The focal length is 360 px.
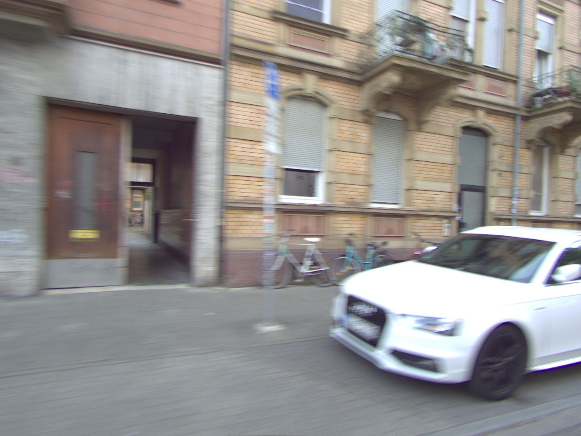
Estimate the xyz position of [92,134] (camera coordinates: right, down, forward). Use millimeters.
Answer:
(-3448, -1398, 6032)

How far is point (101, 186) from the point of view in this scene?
6144 mm

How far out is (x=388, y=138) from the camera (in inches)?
342

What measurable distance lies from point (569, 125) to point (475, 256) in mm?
8634

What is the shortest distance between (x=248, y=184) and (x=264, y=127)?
8.22 ft

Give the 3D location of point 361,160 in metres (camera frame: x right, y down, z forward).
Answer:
(1.56, -1.22, 8.06)

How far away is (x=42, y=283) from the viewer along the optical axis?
5.69 m

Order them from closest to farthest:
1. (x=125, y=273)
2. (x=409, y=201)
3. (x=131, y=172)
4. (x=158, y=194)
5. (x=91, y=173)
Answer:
(x=91, y=173) < (x=125, y=273) < (x=409, y=201) < (x=158, y=194) < (x=131, y=172)

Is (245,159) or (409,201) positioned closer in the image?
(245,159)

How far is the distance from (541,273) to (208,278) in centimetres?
497

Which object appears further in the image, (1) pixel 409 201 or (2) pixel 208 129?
(1) pixel 409 201

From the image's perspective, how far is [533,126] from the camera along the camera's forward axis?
35.2 ft

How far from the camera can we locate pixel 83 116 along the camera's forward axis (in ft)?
19.5

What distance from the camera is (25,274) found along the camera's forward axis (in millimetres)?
5322

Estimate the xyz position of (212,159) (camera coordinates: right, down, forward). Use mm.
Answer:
(-1456, -1039, 6559)

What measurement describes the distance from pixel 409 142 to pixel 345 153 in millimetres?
1869

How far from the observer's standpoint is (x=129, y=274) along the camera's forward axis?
7.15 metres

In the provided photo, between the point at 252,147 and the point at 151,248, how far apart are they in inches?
284

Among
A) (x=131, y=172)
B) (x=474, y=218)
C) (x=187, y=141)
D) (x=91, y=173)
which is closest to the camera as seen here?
(x=91, y=173)

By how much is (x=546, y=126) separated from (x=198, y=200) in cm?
1054

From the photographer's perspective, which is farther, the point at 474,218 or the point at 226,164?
the point at 474,218

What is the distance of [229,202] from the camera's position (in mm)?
6715

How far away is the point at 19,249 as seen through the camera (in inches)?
209
